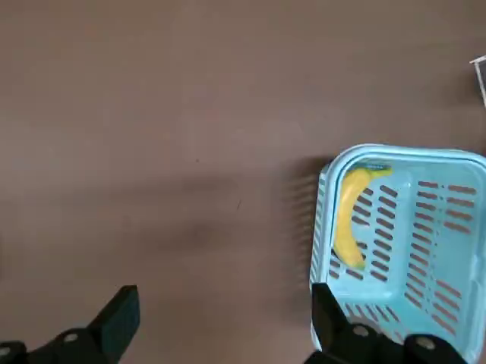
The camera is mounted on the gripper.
**Please say if the blue basket at (404,235) is on the left or right of the tool. Tell me briefly.**
Going by the photo, right.

**Estimate the distance between the fingertips and the banana at (345,217). Tell me briefly.**
Estimated at 348 mm.

**What is the forward (approach-axis) distance from the jaw tips to the blue basket at (404,235)? Tell me briefly.**
Around 325 mm forward.

